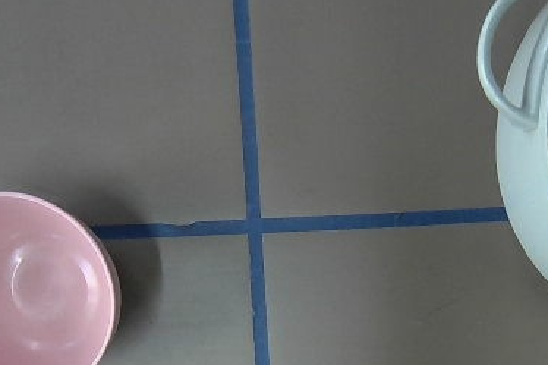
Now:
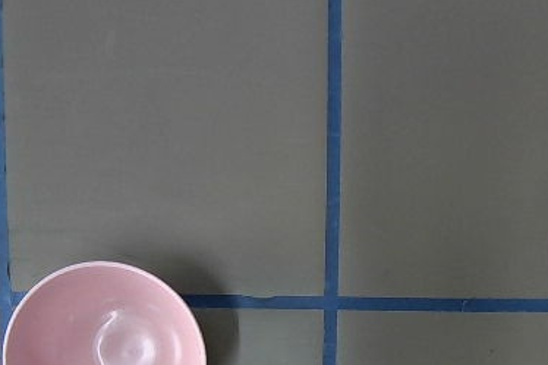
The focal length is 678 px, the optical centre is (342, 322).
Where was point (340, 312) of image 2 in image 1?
[265, 236]
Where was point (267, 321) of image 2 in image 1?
[189, 250]
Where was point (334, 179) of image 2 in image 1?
[247, 91]
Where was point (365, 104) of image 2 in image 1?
[274, 6]
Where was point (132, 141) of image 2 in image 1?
[31, 65]
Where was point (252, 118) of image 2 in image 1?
[154, 29]
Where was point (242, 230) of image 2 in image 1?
[154, 154]
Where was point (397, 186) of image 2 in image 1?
[315, 94]
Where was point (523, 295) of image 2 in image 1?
[460, 205]
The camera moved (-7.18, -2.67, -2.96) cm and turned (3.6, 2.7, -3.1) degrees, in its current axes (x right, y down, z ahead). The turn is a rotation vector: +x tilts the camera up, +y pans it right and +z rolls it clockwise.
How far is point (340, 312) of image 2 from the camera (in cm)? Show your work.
In image 1: (265, 236)
Lens distortion: small
With the camera's turn undone = (265, 236) rotated by (-3.6, -2.7, 3.1) degrees = (237, 274)
Parallax in x = 237 - 340 = -103 px
Pixels from centre = 237 - 342 = -105 px
Depth = (focal length × move right - pixels from centre × move ahead) / parallax = (678 × (-7.18) - (-105) × (-2.96)) / (-103) = (-4868.04 - 310.8) / (-103) = -5178.84 / (-103) = 50.3 cm
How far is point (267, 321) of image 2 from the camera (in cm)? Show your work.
In image 1: (189, 250)
Lens distortion: small
With the camera's turn undone = (189, 250) rotated by (-3.6, -2.7, 3.1) degrees = (159, 283)
Parallax in x = 159 - 267 = -108 px
Pixels from centre = 159 - 342 = -183 px
Depth = (focal length × move right - pixels from centre × move ahead) / parallax = (678 × (-7.18) - (-183) × (-2.96)) / (-108) = (-4868.04 - 541.68) / (-108) = -5409.72 / (-108) = 50.1 cm
